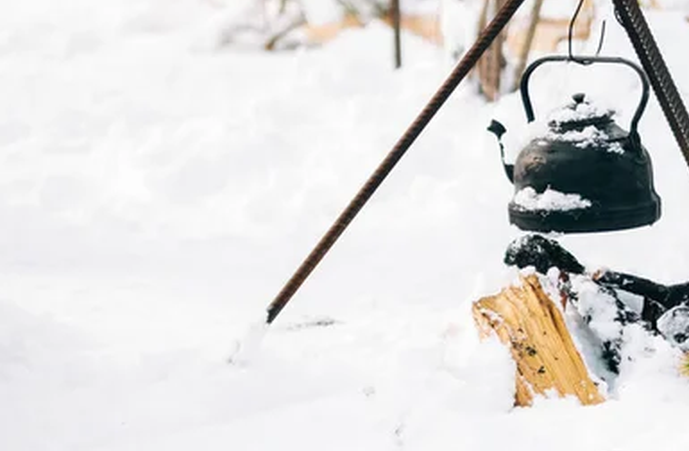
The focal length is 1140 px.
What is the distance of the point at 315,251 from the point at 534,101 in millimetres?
3148

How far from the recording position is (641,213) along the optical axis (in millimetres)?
3007

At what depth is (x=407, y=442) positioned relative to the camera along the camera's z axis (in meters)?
2.75

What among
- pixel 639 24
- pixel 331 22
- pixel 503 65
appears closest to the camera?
pixel 639 24

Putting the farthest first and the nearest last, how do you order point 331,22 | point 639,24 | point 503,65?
point 331,22, point 503,65, point 639,24

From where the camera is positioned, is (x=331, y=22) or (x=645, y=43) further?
(x=331, y=22)

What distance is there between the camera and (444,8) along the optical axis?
6994 millimetres

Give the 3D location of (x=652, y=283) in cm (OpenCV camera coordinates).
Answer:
(96, 18, 351)

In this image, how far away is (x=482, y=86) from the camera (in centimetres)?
669

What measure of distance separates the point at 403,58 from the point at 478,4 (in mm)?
2146

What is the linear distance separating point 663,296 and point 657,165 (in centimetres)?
196

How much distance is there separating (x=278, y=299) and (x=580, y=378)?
90 cm

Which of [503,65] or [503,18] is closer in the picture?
[503,18]

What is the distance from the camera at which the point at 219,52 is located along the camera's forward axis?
1059 centimetres

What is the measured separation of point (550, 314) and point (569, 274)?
17.5 inches

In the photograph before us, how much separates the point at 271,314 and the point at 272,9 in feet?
28.3

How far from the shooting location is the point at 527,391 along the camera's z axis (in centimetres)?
298

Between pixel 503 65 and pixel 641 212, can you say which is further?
pixel 503 65

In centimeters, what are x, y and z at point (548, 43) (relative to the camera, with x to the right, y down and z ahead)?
(144, -128, 792)

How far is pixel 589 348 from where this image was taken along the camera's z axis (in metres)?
3.20

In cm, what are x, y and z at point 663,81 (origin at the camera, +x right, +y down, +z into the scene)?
(82, -37, 288)

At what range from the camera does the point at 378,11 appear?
10.6 meters

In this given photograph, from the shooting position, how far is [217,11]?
12287 millimetres
